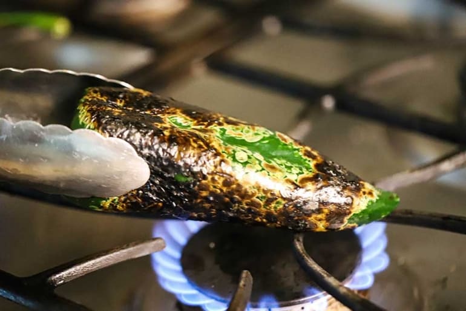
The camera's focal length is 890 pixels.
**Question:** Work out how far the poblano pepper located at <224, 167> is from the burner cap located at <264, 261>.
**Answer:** Approx. 5.4 cm

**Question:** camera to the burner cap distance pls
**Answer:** Approx. 35.2 cm

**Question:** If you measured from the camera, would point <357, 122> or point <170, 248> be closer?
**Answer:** Point <170, 248>

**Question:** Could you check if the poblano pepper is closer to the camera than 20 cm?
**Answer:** Nope

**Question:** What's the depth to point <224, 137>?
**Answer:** Approx. 32.6 cm

